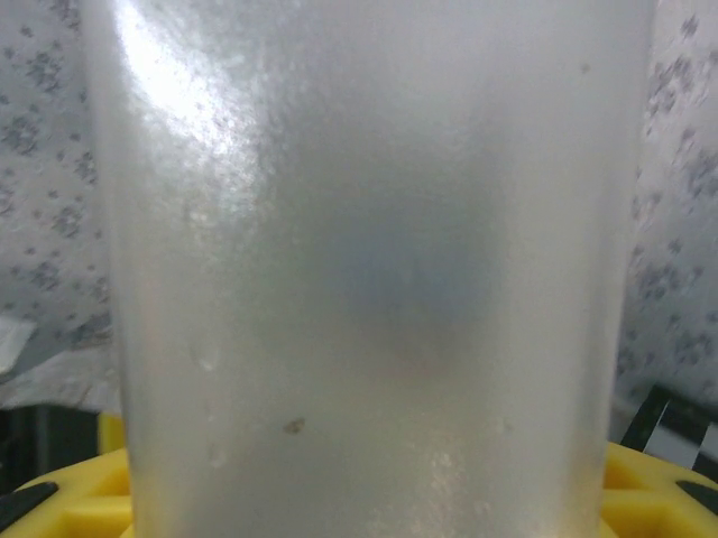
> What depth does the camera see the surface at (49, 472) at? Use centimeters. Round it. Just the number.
26
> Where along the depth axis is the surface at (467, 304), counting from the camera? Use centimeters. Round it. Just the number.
6
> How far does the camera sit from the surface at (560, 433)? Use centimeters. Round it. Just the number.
6
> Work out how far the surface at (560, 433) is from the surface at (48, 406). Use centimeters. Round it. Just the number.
32
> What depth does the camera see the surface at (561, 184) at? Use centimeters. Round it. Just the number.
6
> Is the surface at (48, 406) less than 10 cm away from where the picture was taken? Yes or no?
No.
